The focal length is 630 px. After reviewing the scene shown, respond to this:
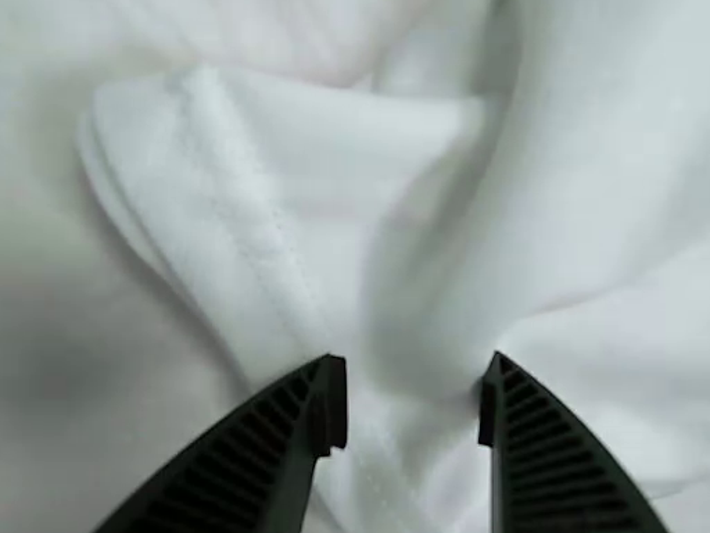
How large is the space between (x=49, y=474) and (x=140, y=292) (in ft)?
0.15

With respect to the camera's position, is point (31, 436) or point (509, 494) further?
point (31, 436)

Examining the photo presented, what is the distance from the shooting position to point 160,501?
89 mm

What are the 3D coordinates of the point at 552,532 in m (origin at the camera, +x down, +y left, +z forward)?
(0.035, -0.026, 0.082)

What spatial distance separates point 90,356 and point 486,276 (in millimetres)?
83

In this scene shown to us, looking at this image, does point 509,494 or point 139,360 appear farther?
point 139,360

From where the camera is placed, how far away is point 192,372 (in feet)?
0.45

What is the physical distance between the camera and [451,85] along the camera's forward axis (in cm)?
12.9

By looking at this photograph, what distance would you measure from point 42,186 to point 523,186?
0.308 ft

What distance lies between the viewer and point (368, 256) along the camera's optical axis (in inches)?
5.42

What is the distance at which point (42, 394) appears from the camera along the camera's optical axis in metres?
0.13

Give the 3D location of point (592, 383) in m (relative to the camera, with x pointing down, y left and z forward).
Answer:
(0.029, -0.058, 0.153)

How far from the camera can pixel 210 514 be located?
0.09 metres

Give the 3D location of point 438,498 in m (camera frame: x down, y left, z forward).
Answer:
(0.057, -0.021, 0.153)

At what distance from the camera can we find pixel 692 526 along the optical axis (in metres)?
0.18

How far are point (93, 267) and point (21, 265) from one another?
13 millimetres

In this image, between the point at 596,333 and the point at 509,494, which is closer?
the point at 509,494

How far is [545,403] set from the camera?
0.11 metres

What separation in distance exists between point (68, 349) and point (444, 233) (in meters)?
0.08

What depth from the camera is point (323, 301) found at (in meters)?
0.14

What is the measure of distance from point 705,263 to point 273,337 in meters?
0.10
